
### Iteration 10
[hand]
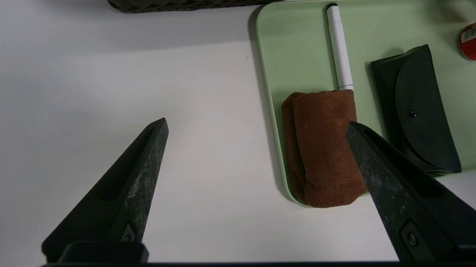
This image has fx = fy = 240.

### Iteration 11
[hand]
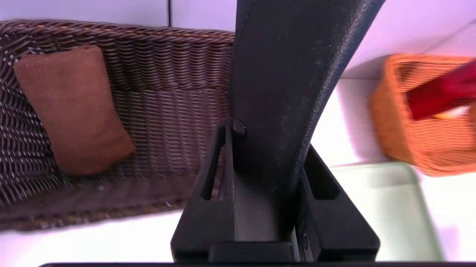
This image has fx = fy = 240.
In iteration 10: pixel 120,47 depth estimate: 28 centimetres.
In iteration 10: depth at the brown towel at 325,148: 25 centimetres.
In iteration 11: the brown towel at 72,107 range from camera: 23 centimetres.
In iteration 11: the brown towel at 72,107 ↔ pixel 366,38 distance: 38 centimetres.
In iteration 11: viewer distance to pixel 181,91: 36 centimetres.
